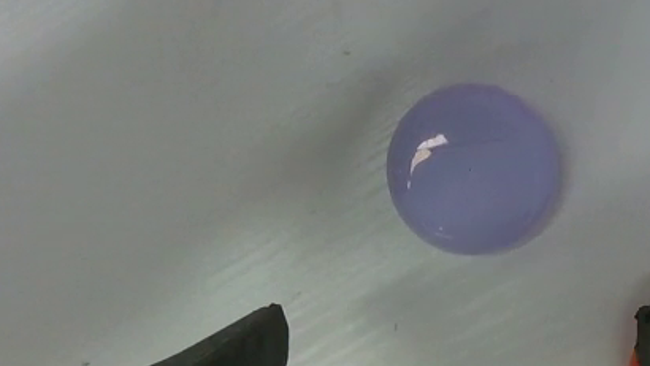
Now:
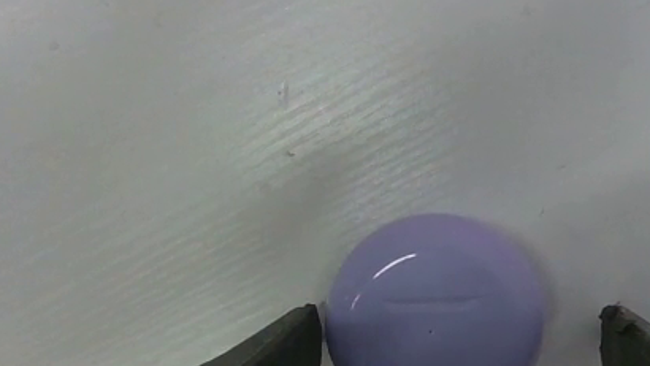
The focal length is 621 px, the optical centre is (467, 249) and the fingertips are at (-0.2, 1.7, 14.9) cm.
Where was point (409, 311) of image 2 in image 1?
[452, 156]
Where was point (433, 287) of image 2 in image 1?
[470, 138]
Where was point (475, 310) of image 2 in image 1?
[502, 160]
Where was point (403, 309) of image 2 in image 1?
[443, 161]
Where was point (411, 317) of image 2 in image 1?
[453, 160]
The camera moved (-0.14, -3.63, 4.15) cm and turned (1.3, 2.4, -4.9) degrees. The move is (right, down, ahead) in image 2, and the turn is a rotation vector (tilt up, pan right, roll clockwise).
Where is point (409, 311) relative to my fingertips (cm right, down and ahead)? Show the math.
Match in image 1: (452, 156)
Lens distortion: small
With the camera's turn undone = (452, 156) rotated by (-1.3, -2.4, 4.9) degrees = (433, 168)
Disparity in y = 168 - 311 = -143 px
Pixels from centre = 168 - 249 = -81 px
Depth = (focal length * move down - pixels from centre * move ahead) / disparity = (621 * (-3.63) - (-81) * 4.15) / (-143) = (-2254.23 - (-336.15)) / (-143) = -1918.08 / (-143) = 13.4 cm
Right of the camera = (x - centre x) * depth / focal length = (409 - 467) * 13.4 / 621 = -1.3 cm
Down from the camera = (y - centre y) * depth / focal length = (311 - 249) * 13.4 / 621 = 1.3 cm
Offset = (right, down, depth) - fingertips = (-1.3, 1.3, 13.4) - (-0.2, 1.7, 14.9) = (-1.1, -0.4, -1.5) cm
Would the fingertips close on that exact spot? maybe
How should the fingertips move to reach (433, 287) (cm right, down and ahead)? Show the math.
Match in image 1: (470, 138)
Lens distortion: small
With the camera's turn undone = (470, 138) rotated by (-1.3, -2.4, 4.9) degrees = (453, 152)
Disparity in y = 152 - 287 = -135 px
Pixels from centre = 152 - 249 = -97 px
Depth = (focal length * move down - pixels from centre * move ahead) / disparity = (621 * (-3.63) - (-97) * 4.15) / (-135) = (-2254.23 - (-402.55)) / (-135) = -1851.68 / (-135) = 13.7 cm
Right of the camera = (x - centre x) * depth / focal length = (433 - 467) * 13.7 / 621 = -0.8 cm
Down from the camera = (y - centre y) * depth / focal length = (287 - 249) * 13.7 / 621 = 0.8 cm
Offset = (right, down, depth) - fingertips = (-0.8, 0.8, 13.7) - (-0.2, 1.7, 14.9) = (-0.6, -0.9, -1.2) cm
Would the fingertips close on that exact spot? maybe
